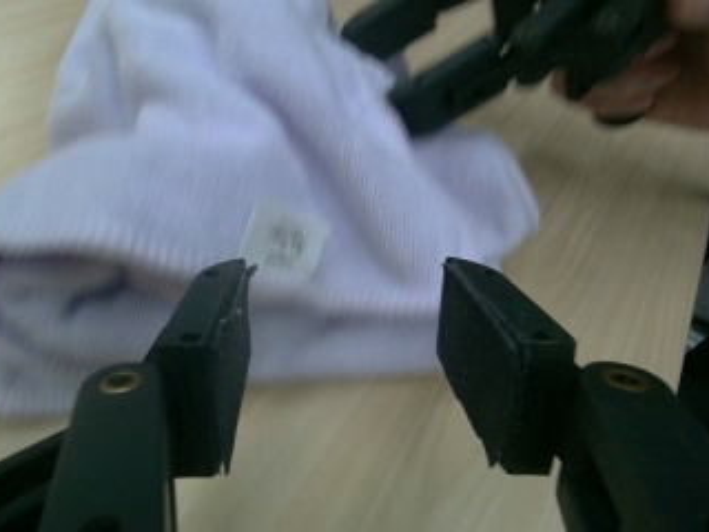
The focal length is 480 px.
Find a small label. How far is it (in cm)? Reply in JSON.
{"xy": [284, 238], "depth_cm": 15.4}
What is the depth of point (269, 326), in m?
0.165
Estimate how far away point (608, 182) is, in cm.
28.7
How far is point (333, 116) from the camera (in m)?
0.163
